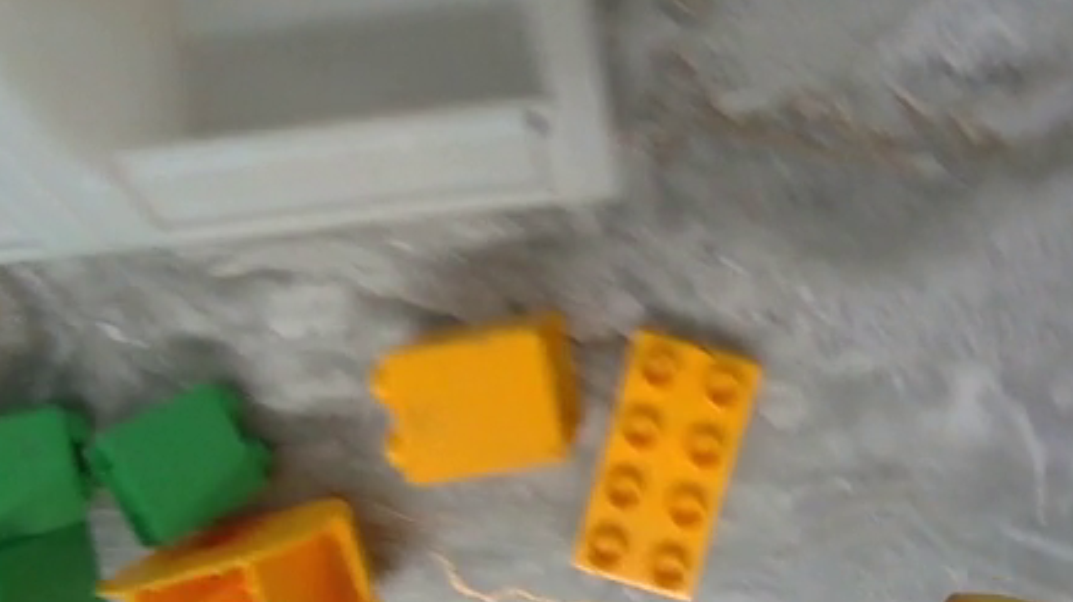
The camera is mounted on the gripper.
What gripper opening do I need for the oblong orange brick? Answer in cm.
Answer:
3.2
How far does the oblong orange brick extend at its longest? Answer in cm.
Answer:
6.3
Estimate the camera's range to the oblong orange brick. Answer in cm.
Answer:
23.8
